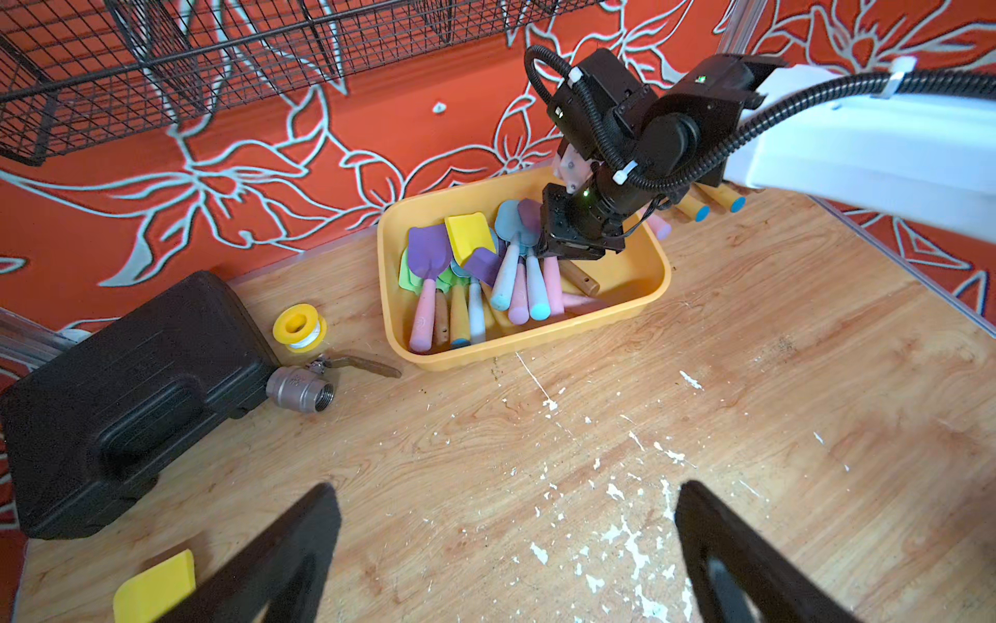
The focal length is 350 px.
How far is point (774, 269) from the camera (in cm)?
51.0
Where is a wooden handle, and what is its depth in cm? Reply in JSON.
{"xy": [572, 273], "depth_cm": 48.6}
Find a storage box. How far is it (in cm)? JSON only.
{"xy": [634, 273], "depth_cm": 49.6}
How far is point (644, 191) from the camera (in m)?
0.314
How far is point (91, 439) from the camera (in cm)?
35.2
